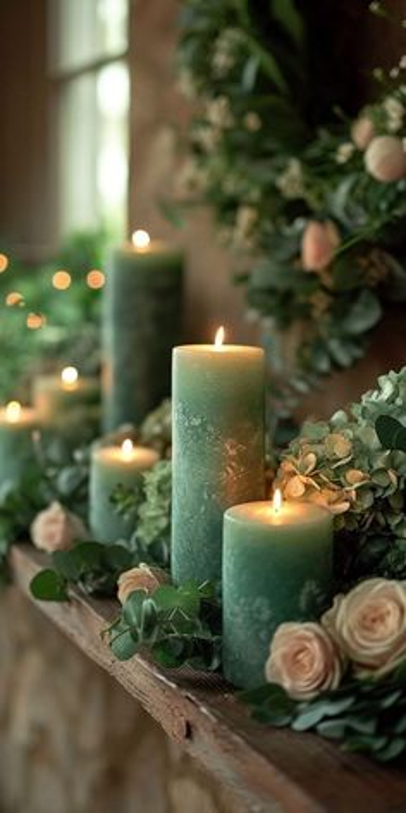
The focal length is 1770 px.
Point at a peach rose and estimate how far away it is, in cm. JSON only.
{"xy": [303, 660], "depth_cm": 123.6}
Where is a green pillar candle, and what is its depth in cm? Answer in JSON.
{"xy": [214, 448], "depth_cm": 137.0}
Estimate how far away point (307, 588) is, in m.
1.276
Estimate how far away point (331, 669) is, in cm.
123.2
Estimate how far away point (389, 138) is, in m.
1.535
